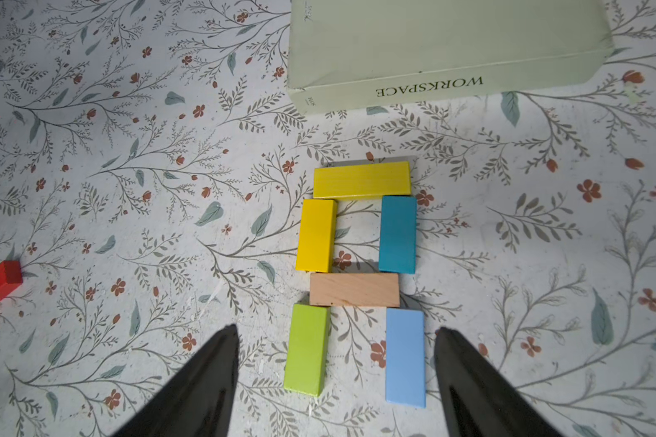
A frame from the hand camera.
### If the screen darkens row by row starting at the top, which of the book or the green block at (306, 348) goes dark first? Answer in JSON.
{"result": "the book"}

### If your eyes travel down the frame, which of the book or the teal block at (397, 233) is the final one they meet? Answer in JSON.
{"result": "the teal block"}

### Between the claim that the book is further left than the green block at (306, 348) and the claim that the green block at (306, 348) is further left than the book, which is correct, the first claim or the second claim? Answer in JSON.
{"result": "the second claim"}

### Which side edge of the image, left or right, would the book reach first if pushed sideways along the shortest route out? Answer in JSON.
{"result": "right"}

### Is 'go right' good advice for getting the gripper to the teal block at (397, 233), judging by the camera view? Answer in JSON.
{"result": "yes"}

